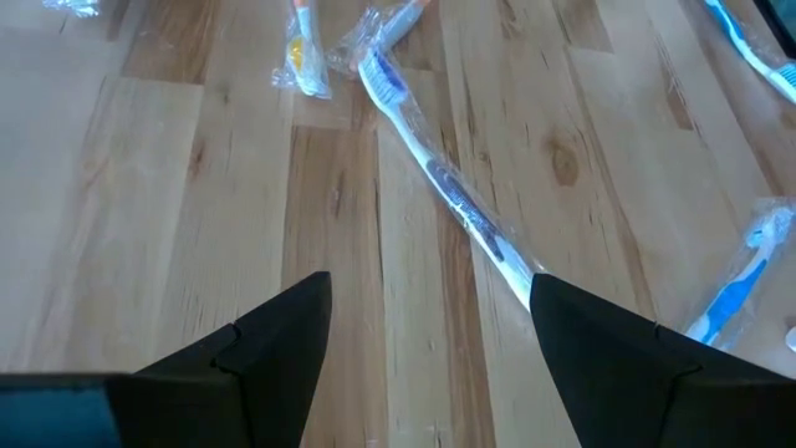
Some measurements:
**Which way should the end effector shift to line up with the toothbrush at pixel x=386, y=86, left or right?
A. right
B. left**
B

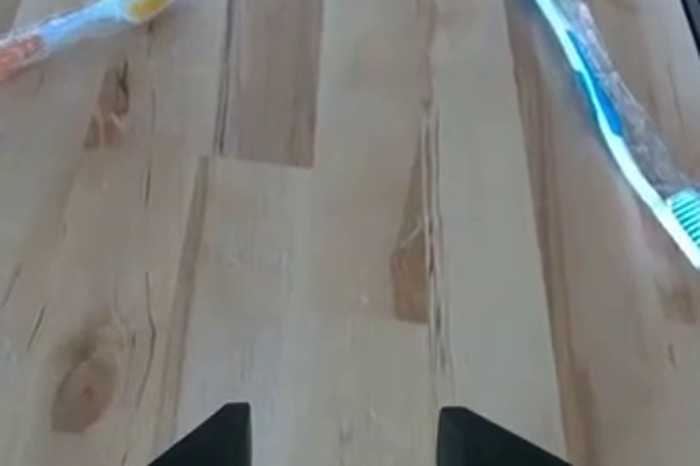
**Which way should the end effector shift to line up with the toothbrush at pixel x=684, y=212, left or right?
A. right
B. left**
A

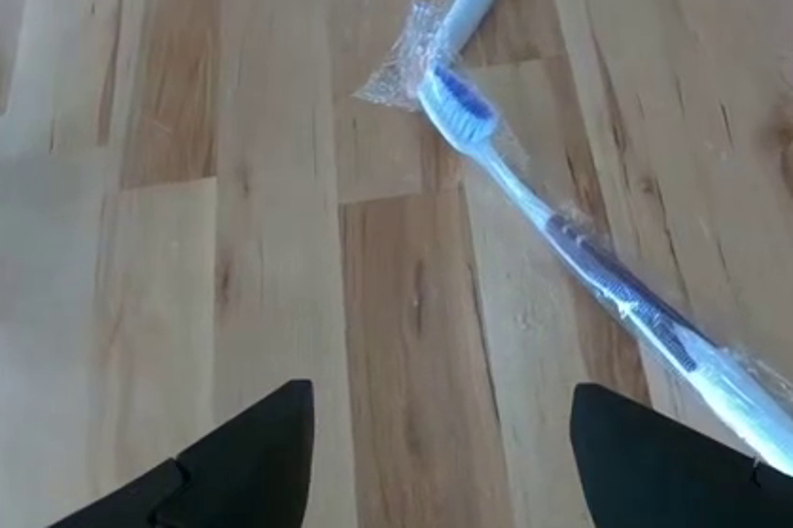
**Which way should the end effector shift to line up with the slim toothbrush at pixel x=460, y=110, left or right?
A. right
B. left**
A

